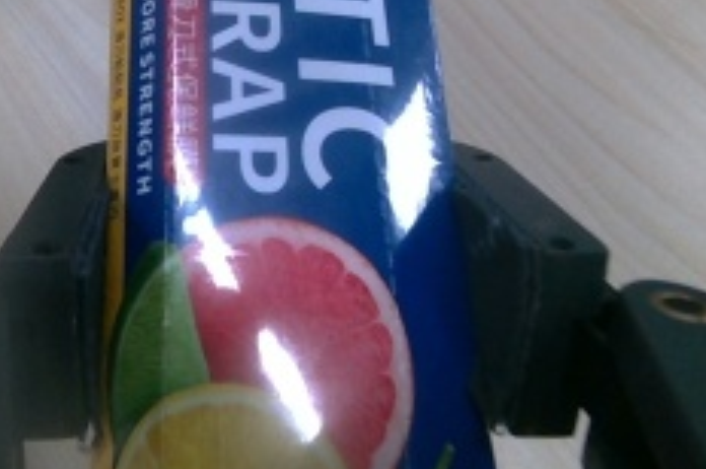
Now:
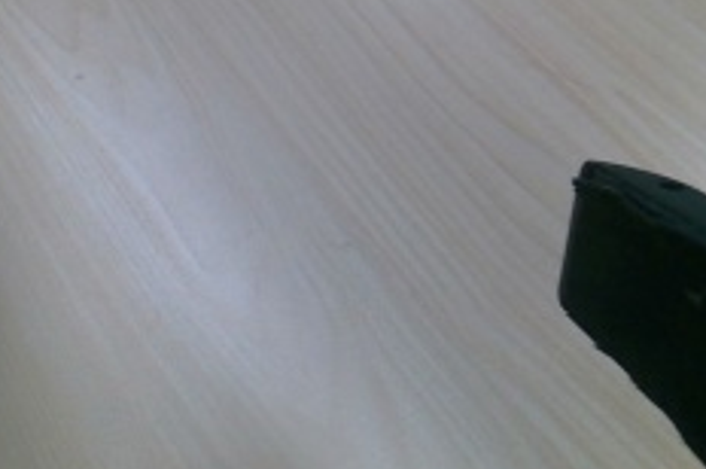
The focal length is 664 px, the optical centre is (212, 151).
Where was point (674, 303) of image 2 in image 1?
on the gripper
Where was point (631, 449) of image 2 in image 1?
out of view
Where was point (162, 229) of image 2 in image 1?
hidden
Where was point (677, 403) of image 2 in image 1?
on the gripper
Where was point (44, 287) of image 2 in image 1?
hidden
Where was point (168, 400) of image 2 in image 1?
hidden
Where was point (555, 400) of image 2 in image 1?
hidden
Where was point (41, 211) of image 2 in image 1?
hidden
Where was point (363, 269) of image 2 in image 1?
hidden
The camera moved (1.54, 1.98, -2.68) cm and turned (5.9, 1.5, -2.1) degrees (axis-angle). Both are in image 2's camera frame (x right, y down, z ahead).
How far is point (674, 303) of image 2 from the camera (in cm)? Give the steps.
In image 1: it moves with the camera, so can't triangulate
Depth ≈ 7.5 cm
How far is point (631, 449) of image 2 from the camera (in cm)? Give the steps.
In image 1: out of view, so can't triangulate
Depth ≈ 21.2 cm
